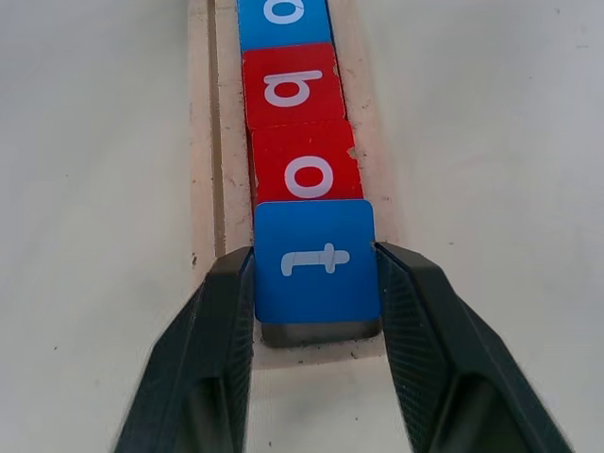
If this photo were mirrored by mistake, on which side of the blue block near column 326, row 282 would the groove appear, right or left?
Right.

If the groove is towed to the left on screen, is it being pulled toward the blue block near column 326, row 282?
No.

Would the blue block near column 326, row 282 have a smaller row number than the red block near column 293, row 87 in an image array where row 0 is the top?
No.

